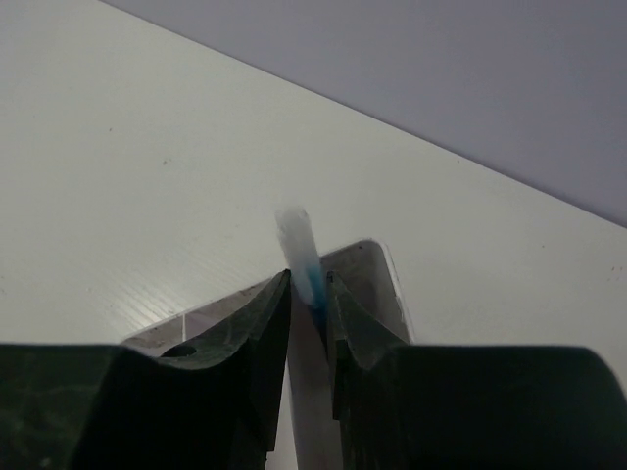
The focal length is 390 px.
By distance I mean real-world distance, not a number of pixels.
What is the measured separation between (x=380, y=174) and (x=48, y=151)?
1.074 feet

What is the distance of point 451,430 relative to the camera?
34mm

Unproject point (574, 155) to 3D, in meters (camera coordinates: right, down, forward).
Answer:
(0.183, -0.056, 0.276)

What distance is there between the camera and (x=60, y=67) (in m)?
0.441

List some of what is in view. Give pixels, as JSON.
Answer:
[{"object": "thin blue pen", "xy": [299, 250]}]

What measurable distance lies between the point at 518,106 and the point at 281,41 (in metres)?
0.219

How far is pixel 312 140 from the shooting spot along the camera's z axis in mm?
359

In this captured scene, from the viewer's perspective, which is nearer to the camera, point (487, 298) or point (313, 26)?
point (487, 298)

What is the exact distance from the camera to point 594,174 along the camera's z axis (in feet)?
0.915

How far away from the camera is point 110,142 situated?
1.238ft

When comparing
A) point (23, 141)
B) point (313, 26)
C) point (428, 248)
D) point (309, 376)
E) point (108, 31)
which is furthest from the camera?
point (108, 31)

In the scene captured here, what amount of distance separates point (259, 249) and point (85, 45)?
14.41 inches

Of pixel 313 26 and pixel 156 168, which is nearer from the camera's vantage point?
pixel 313 26

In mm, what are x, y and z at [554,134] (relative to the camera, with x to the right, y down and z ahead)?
(166, -70, 272)

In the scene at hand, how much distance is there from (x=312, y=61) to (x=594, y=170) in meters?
0.251

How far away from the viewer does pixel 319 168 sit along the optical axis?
343mm

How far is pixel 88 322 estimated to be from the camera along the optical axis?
289mm

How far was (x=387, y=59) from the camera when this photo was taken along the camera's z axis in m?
0.306
